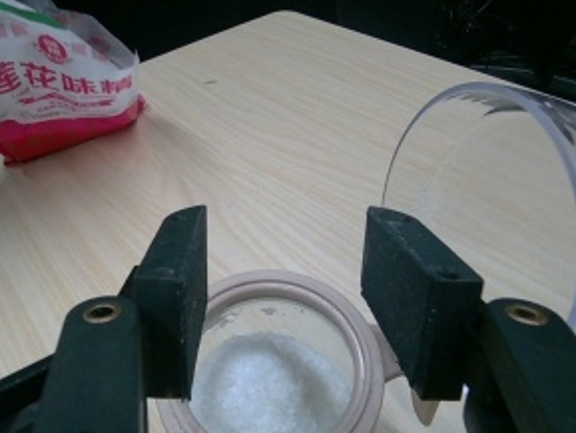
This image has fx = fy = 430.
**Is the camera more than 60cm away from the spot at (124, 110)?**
no

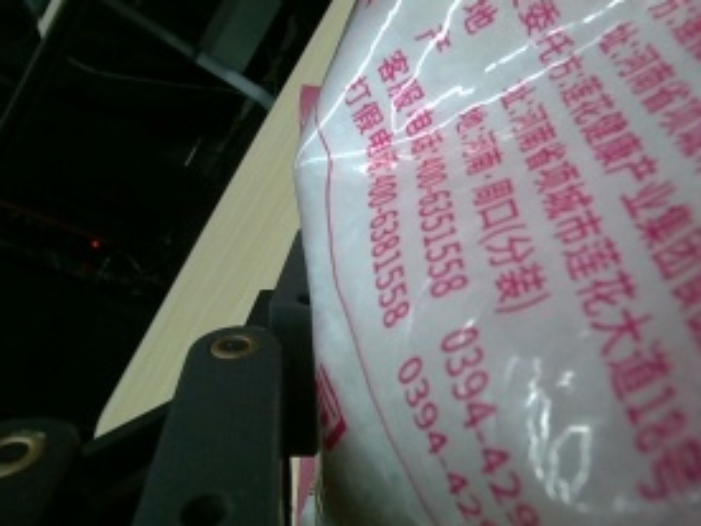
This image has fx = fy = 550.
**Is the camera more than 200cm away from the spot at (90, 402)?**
no

